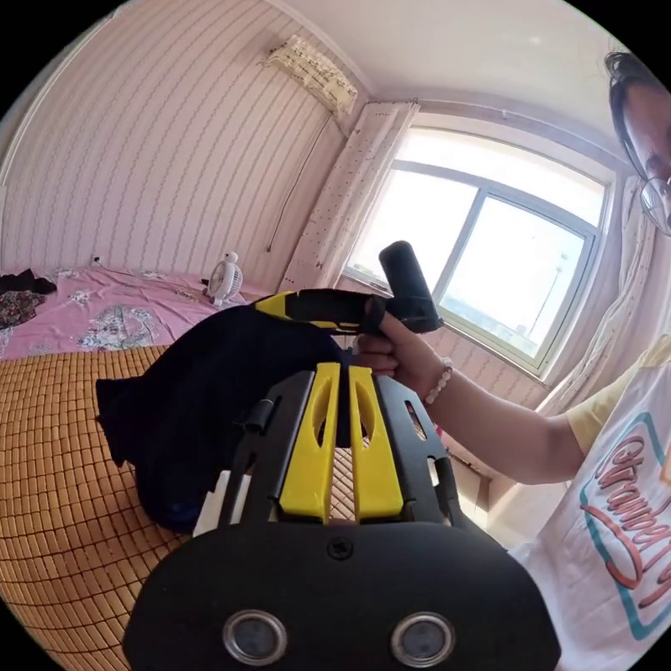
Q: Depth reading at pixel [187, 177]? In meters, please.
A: 1.33 metres
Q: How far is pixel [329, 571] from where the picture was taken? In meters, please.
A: 0.04 metres
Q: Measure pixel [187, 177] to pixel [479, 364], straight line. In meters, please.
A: 2.55 metres
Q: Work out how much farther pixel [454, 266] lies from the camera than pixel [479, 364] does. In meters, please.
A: 0.25 metres
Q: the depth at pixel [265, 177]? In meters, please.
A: 1.78 metres
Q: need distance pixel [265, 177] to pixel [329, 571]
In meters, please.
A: 2.34 metres
